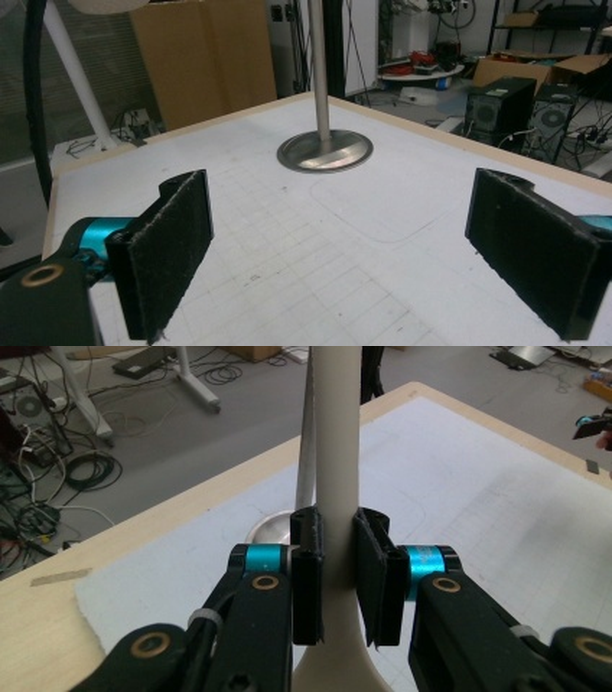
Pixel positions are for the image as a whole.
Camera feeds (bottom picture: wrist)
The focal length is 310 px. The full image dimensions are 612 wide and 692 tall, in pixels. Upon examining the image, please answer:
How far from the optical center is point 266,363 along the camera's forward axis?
87.10 inches

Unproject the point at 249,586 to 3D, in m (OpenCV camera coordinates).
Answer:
(-0.012, 0.015, 0.069)

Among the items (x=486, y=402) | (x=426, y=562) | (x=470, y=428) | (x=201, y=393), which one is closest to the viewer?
(x=426, y=562)

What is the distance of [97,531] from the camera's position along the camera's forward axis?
1196mm

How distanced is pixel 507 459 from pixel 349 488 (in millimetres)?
666

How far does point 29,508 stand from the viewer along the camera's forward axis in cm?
118.9

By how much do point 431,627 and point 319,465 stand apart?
55mm

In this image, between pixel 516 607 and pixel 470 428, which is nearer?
pixel 516 607

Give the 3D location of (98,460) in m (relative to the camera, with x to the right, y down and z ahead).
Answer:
(-0.959, -0.271, 1.439)

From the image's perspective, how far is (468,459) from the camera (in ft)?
2.00

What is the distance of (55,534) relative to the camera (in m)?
1.17

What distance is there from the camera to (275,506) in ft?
1.60

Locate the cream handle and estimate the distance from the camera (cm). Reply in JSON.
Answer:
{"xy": [340, 455], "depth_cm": 9.4}

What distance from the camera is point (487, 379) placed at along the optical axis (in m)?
2.32

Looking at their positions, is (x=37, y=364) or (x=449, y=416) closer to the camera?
(x=449, y=416)

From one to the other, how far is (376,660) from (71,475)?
5.076ft

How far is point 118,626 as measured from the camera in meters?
0.35

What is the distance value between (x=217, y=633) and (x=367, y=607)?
4.4 centimetres
